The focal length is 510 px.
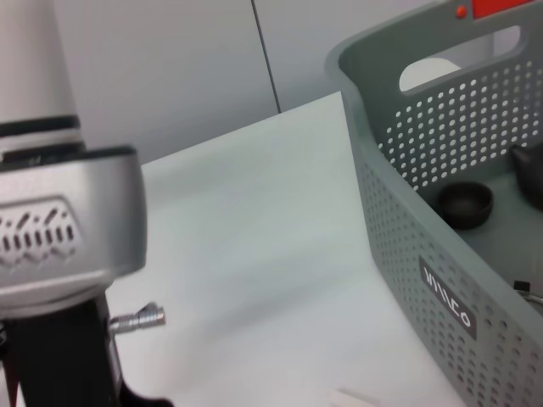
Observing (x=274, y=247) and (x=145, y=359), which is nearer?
(x=145, y=359)

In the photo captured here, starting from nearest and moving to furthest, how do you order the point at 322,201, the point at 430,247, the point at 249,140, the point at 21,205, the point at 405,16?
the point at 21,205, the point at 430,247, the point at 405,16, the point at 322,201, the point at 249,140

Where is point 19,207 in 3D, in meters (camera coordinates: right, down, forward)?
(-0.105, 0.000, 0.211)

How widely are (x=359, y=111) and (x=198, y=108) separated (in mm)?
434

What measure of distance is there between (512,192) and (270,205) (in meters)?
0.24

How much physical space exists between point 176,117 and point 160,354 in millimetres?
373

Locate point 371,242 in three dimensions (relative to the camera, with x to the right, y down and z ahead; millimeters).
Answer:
(80, 31, 434)

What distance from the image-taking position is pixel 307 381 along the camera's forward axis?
1.267 feet

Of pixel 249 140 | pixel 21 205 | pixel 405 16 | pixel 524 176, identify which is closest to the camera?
pixel 21 205

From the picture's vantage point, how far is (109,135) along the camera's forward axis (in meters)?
0.70

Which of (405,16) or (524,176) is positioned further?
(524,176)

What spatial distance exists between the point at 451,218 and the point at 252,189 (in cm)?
22.4

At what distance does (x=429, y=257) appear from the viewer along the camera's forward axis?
297 millimetres

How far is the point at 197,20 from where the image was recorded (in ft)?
2.13

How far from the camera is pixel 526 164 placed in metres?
0.46

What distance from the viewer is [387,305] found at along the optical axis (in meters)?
0.42

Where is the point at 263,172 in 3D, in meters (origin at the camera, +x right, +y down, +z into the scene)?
(-0.016, -0.041, 0.608)

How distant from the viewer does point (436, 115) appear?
0.44 meters

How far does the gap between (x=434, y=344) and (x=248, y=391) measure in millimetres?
143

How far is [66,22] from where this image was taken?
0.60 m

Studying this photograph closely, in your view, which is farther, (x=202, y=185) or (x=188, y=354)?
(x=202, y=185)

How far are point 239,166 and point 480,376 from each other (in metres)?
0.40

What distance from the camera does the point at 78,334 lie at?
245 mm
